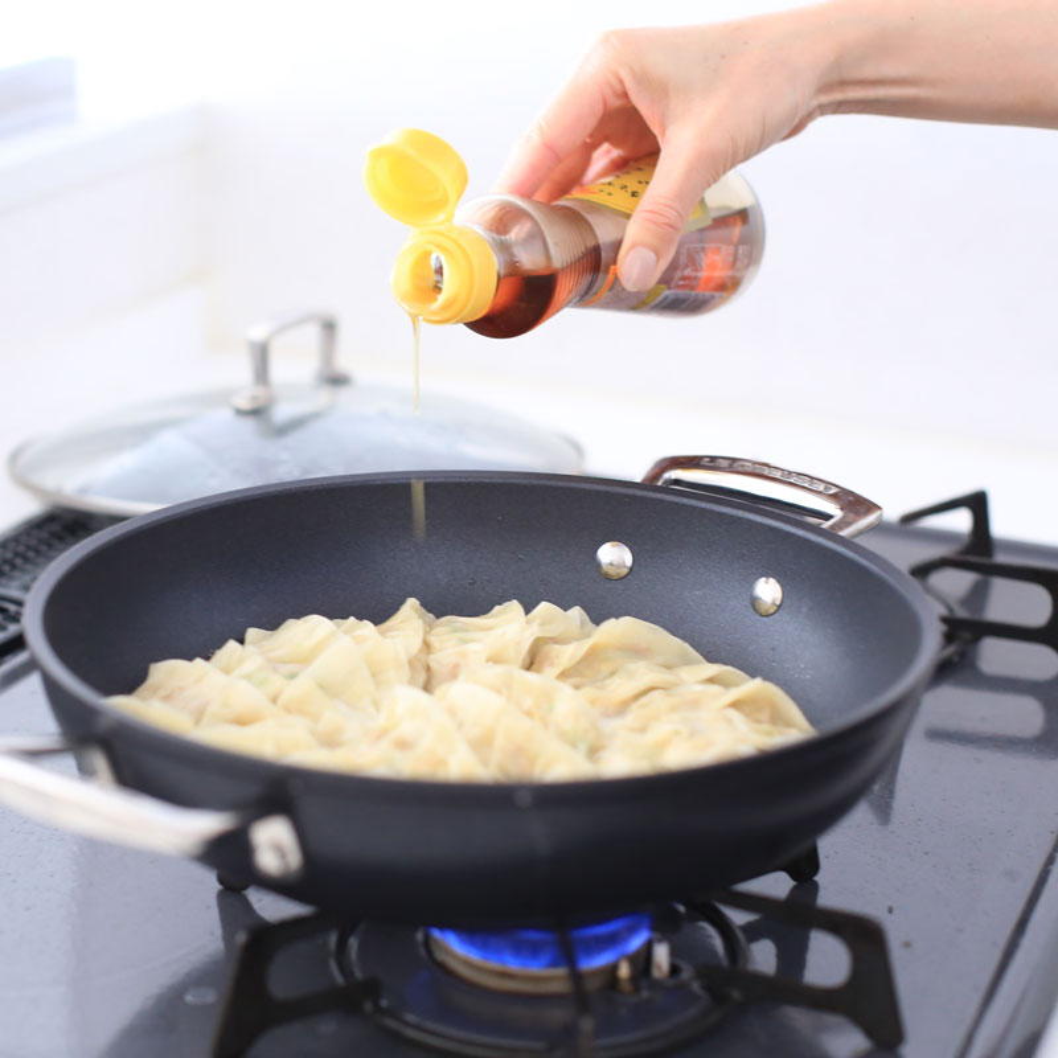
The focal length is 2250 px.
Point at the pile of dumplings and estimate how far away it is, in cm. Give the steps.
Pixel: (468, 700)
Edge pixels: (109, 700), (807, 721)
Span in pixels = √((807 − 109)² + (721 − 700)²) = 698 px
True span ≈ 22.6 cm
Distance from the camera = focal length × true span / span in pixels = 2250 × 22.6 / 698 = 72.9 cm
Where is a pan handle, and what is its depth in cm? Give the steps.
Pixel: (788, 482)
Edge pixels: (659, 460), (881, 516)
Span in pixels = √((881 − 659)² + (516 − 460)²) = 229 px
True span ≈ 8.3 cm
Distance from the camera = focal length × true span / span in pixels = 2250 × 8.3 / 229 = 81.6 cm
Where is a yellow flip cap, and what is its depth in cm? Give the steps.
Pixel: (434, 240)
Edge pixels: (400, 128), (462, 322)
Span in pixels = √((462 − 400)² + (322 − 128)²) = 204 px
True span ≈ 6.9 cm
Distance from the camera = focal length × true span / span in pixels = 2250 × 6.9 / 204 = 76.1 cm
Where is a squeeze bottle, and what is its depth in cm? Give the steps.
Pixel: (546, 244)
Edge pixels: (372, 196), (757, 263)
Span in pixels = √((757 − 372)² + (263 − 196)²) = 391 px
True span ≈ 13.9 cm
Distance from the camera = focal length × true span / span in pixels = 2250 × 13.9 / 391 = 80.0 cm
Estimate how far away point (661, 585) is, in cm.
81.6
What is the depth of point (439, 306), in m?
0.762
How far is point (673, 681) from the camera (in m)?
0.758
